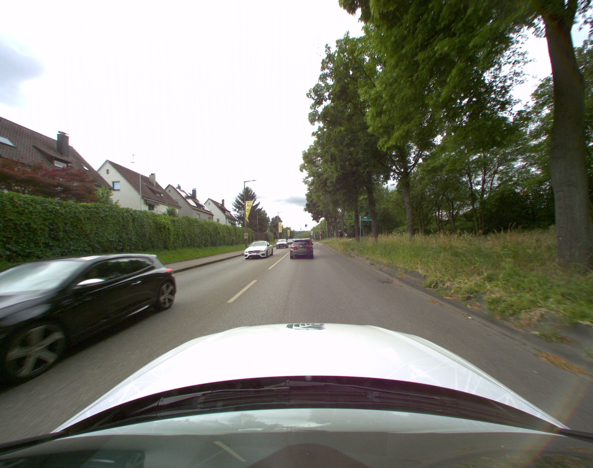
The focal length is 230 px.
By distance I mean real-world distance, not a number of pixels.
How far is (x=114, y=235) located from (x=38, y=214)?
12.8 ft

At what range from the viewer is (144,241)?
54.5 ft

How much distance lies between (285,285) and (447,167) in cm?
570

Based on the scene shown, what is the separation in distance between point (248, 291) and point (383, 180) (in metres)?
9.98

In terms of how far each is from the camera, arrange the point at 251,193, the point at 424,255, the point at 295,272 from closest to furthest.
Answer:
the point at 424,255 < the point at 295,272 < the point at 251,193

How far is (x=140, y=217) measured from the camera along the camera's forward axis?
16.4 metres

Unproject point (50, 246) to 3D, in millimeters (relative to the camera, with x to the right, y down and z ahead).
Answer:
(-11366, 594, 10914)

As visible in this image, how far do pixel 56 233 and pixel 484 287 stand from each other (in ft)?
53.7

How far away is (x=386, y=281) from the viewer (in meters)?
7.99

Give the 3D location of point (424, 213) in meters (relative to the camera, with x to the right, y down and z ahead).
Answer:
(20.76, -3.34, 37.03)

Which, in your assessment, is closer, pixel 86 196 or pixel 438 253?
pixel 438 253

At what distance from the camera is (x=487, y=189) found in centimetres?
2717

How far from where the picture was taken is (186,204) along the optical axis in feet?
155

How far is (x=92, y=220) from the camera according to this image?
12875 mm

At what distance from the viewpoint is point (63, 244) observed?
11.4m

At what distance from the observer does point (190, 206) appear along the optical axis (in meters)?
47.1

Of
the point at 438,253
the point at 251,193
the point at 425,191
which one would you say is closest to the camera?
the point at 438,253

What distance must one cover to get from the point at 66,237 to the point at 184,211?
3792 centimetres

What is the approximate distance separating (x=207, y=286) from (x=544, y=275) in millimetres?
8932

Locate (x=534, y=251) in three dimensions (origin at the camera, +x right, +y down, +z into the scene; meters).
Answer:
(6.35, 0.45, 5.99)

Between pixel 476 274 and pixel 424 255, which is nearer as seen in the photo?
pixel 476 274

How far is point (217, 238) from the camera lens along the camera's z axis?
1161 inches

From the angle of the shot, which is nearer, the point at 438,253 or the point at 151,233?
the point at 438,253
